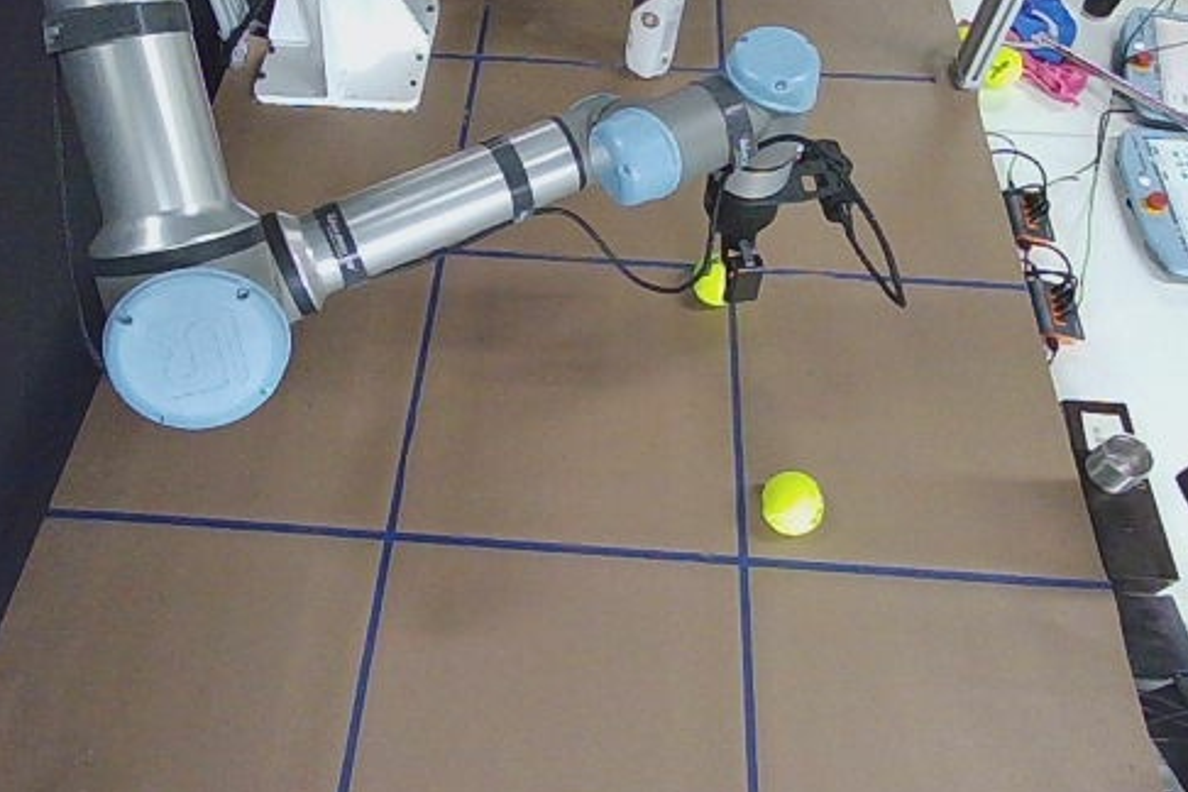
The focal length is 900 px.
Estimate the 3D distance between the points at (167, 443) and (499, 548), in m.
0.426
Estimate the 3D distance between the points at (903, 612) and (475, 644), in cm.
46.1
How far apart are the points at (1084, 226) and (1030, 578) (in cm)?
65.0
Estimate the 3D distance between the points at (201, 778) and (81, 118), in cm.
66.2
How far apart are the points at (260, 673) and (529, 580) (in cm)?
29.3
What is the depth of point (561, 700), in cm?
92.4
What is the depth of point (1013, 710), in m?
0.917
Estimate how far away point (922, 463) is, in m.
1.075
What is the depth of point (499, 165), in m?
0.810
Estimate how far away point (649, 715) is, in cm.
91.5
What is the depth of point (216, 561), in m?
1.005
